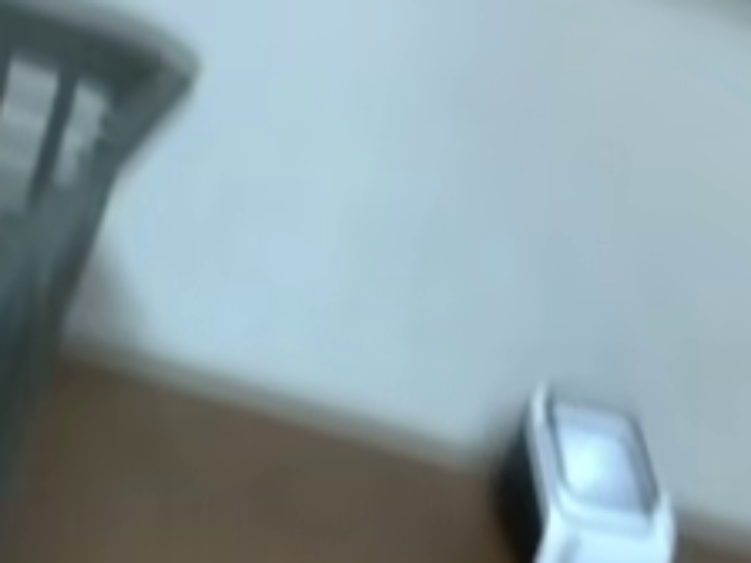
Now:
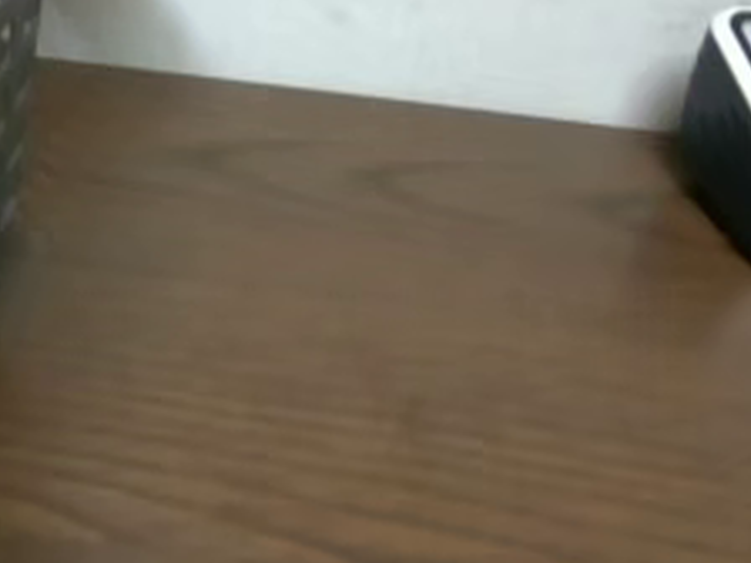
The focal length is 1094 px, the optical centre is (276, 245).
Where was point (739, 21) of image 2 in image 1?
[551, 402]
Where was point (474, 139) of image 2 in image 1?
[351, 445]
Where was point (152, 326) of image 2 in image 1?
out of view
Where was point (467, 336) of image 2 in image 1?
out of view
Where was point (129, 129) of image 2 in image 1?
[89, 401]
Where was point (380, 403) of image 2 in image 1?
out of view
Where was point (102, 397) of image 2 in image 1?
out of view
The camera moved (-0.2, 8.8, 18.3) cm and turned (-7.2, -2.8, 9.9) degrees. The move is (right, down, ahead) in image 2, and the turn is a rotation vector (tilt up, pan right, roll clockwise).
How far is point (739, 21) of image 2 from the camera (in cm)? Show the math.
In image 1: (551, 402)
Lens distortion: small
Corrected for the turn = (551, 402) rotated by (7.2, 2.8, -9.9) degrees = (617, 211)
Shift in y = 211 - 21 = 190 px
Pixels from centre = 211 - 245 = -34 px
Depth = (focal length * move down - pixels from centre * move ahead) / shift = (1094 * 8.8 - (-34) * 18.3) / 190 = (9627.2 - (-622.2)) / 190 = 10249.4 / 190 = 53.9 cm
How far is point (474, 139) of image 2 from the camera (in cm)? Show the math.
In image 1: (351, 445)
Lens distortion: small
Corrected for the turn = (351, 445) rotated by (7.2, 2.8, -9.9) degrees = (425, 286)
Shift in y = 286 - 139 = 147 px
Pixels from centre = 286 - 245 = 41 px
Depth = (focal length * move down - pixels from centre * move ahead) / shift = (1094 * 8.8 - 41 * 18.3) / 147 = (9627.2 - 750.3) / 147 = 8876.9 / 147 = 60.4 cm
